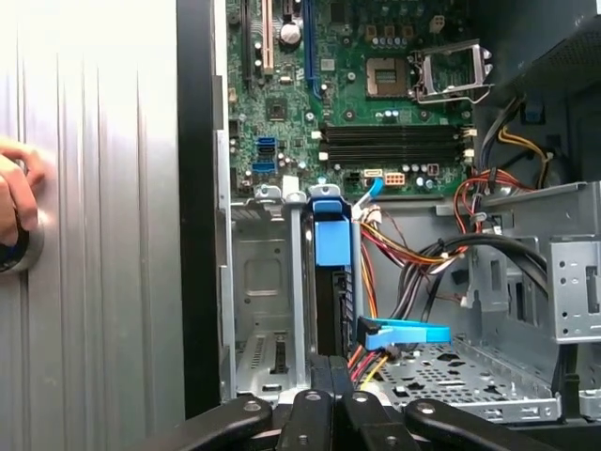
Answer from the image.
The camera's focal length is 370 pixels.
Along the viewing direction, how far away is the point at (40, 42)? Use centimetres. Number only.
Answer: 38.0
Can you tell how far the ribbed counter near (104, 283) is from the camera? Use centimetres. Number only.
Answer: 37.6
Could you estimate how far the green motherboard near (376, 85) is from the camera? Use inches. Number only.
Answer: 14.7
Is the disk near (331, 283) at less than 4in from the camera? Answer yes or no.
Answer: No
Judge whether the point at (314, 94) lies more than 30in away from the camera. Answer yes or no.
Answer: No
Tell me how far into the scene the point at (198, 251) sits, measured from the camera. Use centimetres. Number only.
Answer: 20.5
